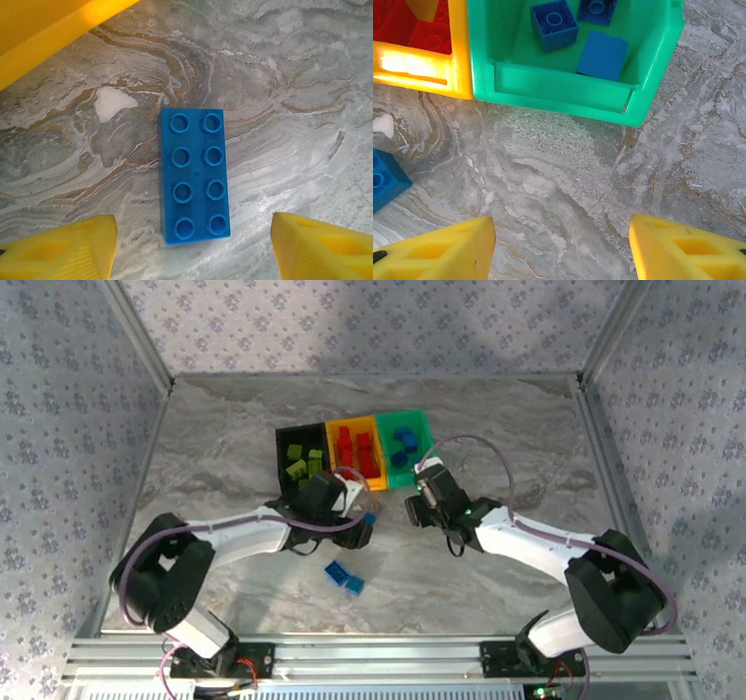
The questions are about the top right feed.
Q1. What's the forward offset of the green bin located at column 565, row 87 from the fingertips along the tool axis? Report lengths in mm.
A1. 82

